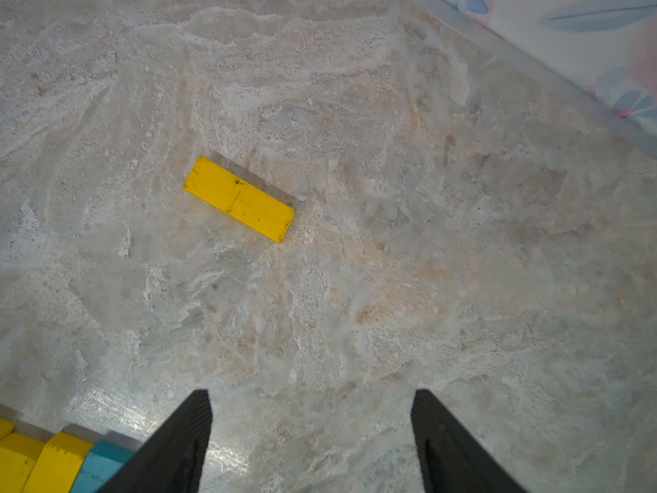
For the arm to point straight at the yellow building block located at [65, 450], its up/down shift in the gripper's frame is 129 millimeters down.
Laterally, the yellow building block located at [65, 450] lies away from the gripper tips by 186 millimeters to the left.
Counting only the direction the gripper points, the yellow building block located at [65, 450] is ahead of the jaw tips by 56 millimeters.
